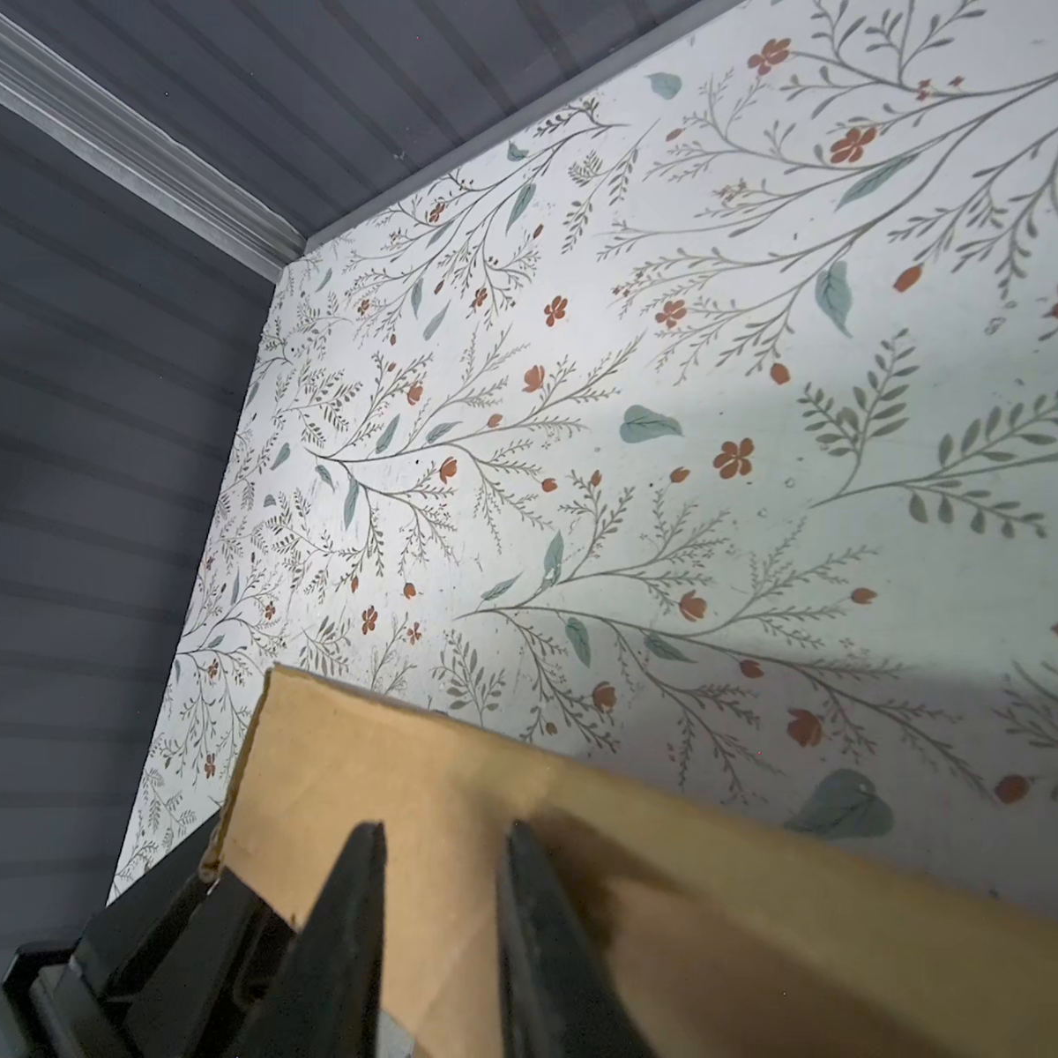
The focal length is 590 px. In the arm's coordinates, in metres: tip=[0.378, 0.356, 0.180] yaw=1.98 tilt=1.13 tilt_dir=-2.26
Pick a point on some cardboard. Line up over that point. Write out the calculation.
Cardboard: pixel (776, 945)
Going straight down, the gripper lands at: (476, 853)
Error right in the image ≈ 0.045 m
Error up in the image ≈ -0.010 m
Image right, in the arm's axes = (cos(yaw), sin(yaw)) = (cos(1.98), sin(1.98)) = (-0.398, 0.917)
Image up, in the arm's axes = (-sin(yaw), cos(yaw)) = (-0.917, -0.398)
Move = error right · image right + error up · image up = 0.045 · (-0.398, 0.917) + (-0.010) · (-0.917, -0.398) = (-0.009, 0.045) m
Target = tip + move = (0.378, 0.356) + (-0.009, 0.045) = (0.369, 0.401) m
Length of the move = √((-0.009)² + 0.045²) = 0.046 m
Already lined up (within 0.02 m)? 0.046 ≥ 0.02, so no
